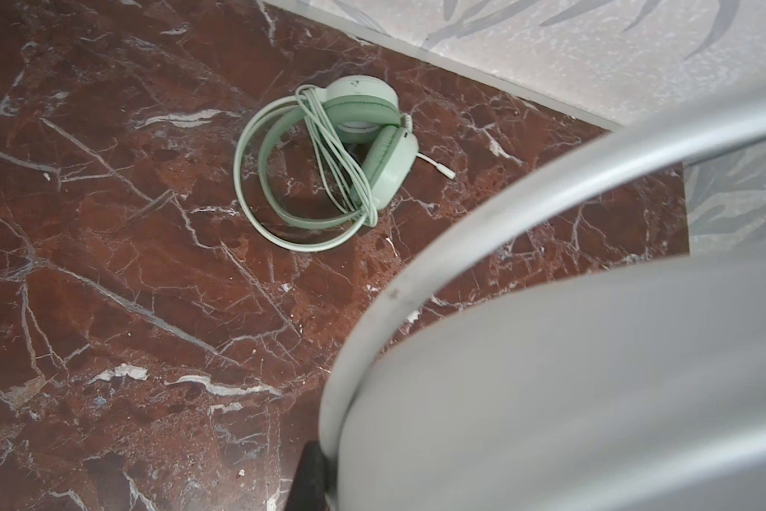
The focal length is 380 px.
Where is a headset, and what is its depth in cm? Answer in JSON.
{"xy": [349, 112], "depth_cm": 43.5}
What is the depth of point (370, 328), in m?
0.07
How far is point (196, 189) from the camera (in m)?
0.45
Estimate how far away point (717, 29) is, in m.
0.53
